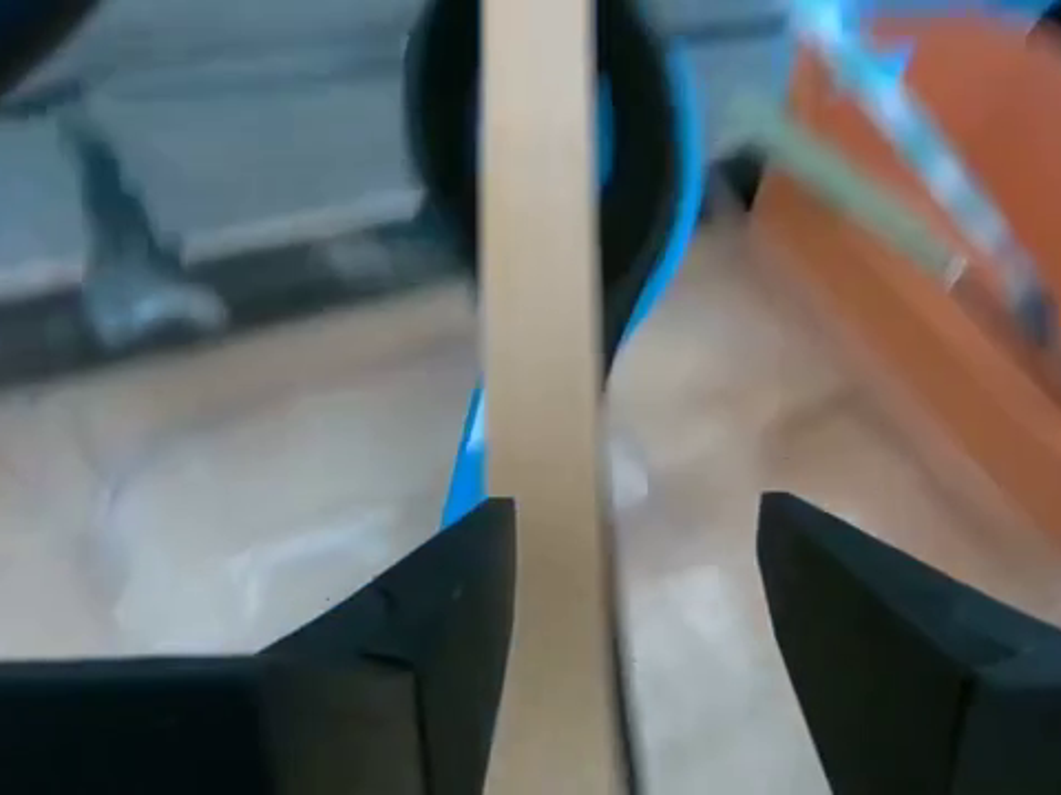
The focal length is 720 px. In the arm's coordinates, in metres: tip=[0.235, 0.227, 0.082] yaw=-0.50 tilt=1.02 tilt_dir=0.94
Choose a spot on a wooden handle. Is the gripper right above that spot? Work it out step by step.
Wooden handle: at (540, 378)
Going straight down, the gripper lands at: (625, 566)
Offset right in the picture ≈ -0.018 m
Offset up in the picture ≈ 0.025 m
Picture right, in the arm's axes = (cos(yaw), sin(yaw)) = (cos(-0.50), sin(-0.50)) = (0.878, -0.479)
Picture up, in the arm's axes = (-sin(yaw), cos(yaw)) = (0.479, 0.878)
Move = offset right · picture right + offset up · picture up = -0.018 · (0.878, -0.479) + 0.025 · (0.479, 0.878) = (-0.004, 0.031) m
Goal = tip + move = (0.235, 0.227) + (-0.004, 0.031) = (0.231, 0.258) m
Length of the move = √((-0.004)² + 0.031²) = 0.031 m
Lined up (within 0.02 m)? 0.031 ≥ 0.02, so no
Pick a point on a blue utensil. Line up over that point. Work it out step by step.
Blue utensil: at (657, 179)
Going straight down, the gripper lands at: (625, 566)
Offset right in the picture ≈ 0.003 m
Offset up in the picture ≈ 0.078 m
Picture right, in the arm's axes = (cos(yaw), sin(yaw)) = (cos(-0.50), sin(-0.50)) = (0.878, -0.479)
Picture up, in the arm's axes = (-sin(yaw), cos(yaw)) = (0.479, 0.878)
Move = offset right · picture right + offset up · picture up = 0.003 · (0.878, -0.479) + 0.078 · (0.479, 0.878) = (0.040, 0.067) m
Goal = tip + move = (0.235, 0.227) + (0.040, 0.067) = (0.275, 0.294) m
Length of the move = √(0.040² + 0.067²) = 0.078 m
Already lined up (within 0.02 m)? 0.078 ≥ 0.02, so no
